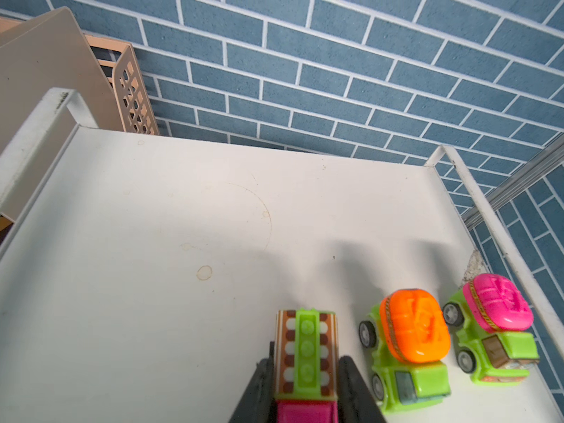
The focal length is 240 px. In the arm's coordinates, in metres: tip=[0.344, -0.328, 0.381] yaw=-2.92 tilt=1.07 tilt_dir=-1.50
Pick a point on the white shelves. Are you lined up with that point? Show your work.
White shelves: at (158, 256)
Where the gripper would land if lowered straight down: (306, 361)
Error right in the picture ≈ -0.075 m
Error up in the picture ≈ 0.049 m
Picture right, in the arm's axes = (cos(yaw), sin(yaw)) = (cos(-2.92), sin(-2.92)) = (-0.976, -0.220)
Picture up, in the arm's axes = (-sin(yaw), cos(yaw)) = (0.220, -0.976)
Move = error right · picture right + error up · picture up = -0.075 · (-0.976, -0.220) + 0.049 · (0.220, -0.976) = (0.084, -0.031) m
Goal = tip + move = (0.344, -0.328) + (0.084, -0.031) = (0.428, -0.359) m
Distance to move = √(0.084² + (-0.031)²) = 0.090 m
Lined up (within 0.02 m)? 0.090 ≥ 0.02, so no
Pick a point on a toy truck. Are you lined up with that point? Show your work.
Toy truck: at (307, 339)
Where the gripper would land if lowered straight down: (306, 361)
Error right in the picture ≈ -0.004 m
Error up in the picture ≈ 0.003 m
Picture right, in the arm's axes = (cos(yaw), sin(yaw)) = (cos(-2.92), sin(-2.92)) = (-0.976, -0.220)
Picture up, in the arm's axes = (-sin(yaw), cos(yaw)) = (0.220, -0.976)
Move = error right · picture right + error up · picture up = -0.004 · (-0.976, -0.220) + 0.003 · (0.220, -0.976) = (0.005, -0.002) m
Goal = tip + move = (0.344, -0.328) + (0.005, -0.002) = (0.349, -0.330) m
Distance to move = √(0.005² + (-0.002)²) = 0.005 m
Lined up (within 0.02 m)? 0.005 < 0.02, so yes
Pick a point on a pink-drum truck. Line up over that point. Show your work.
Pink-drum truck: at (497, 307)
Where the gripper would land if lowered straight down: (306, 361)
Error right in the picture ≈ 0.102 m
Error up in the picture ≈ 0.024 m
Picture right, in the arm's axes = (cos(yaw), sin(yaw)) = (cos(-2.92), sin(-2.92)) = (-0.976, -0.220)
Picture up, in the arm's axes = (-sin(yaw), cos(yaw)) = (0.220, -0.976)
Move = error right · picture right + error up · picture up = 0.102 · (-0.976, -0.220) + 0.024 · (0.220, -0.976) = (-0.094, -0.046) m
Goal = tip + move = (0.344, -0.328) + (-0.094, -0.046) = (0.250, -0.374) m
Distance to move = √((-0.094)² + (-0.046)²) = 0.105 m
Lined up before moving (within 0.02 m)? 0.105 ≥ 0.02, so no
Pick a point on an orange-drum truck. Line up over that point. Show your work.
Orange-drum truck: at (412, 326)
Where the gripper would land if lowered straight down: (306, 361)
Error right in the picture ≈ 0.045 m
Error up in the picture ≈ 0.012 m
Picture right, in the arm's axes = (cos(yaw), sin(yaw)) = (cos(-2.92), sin(-2.92)) = (-0.976, -0.220)
Picture up, in the arm's axes = (-sin(yaw), cos(yaw)) = (0.220, -0.976)
Move = error right · picture right + error up · picture up = 0.045 · (-0.976, -0.220) + 0.012 · (0.220, -0.976) = (-0.041, -0.022) m
Goal = tip + move = (0.344, -0.328) + (-0.041, -0.022) = (0.303, -0.350) m
Distance to move = √((-0.041)² + (-0.022)²) = 0.047 m
Lined up before moving (within 0.02 m)? 0.047 ≥ 0.02, so no
